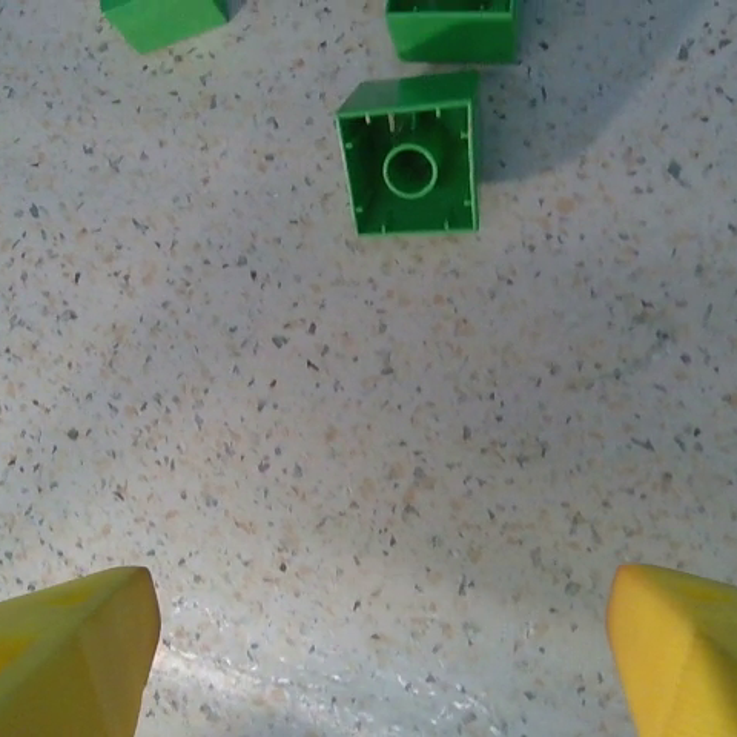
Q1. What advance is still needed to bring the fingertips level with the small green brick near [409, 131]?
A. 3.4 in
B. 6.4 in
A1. A

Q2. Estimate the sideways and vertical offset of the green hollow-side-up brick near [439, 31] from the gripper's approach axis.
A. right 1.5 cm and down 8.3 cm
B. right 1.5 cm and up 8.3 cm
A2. B

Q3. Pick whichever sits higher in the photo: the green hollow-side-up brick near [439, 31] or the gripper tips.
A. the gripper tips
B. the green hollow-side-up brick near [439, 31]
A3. B

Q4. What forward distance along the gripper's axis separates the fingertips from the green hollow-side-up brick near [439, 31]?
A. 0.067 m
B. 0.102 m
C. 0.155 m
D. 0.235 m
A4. B

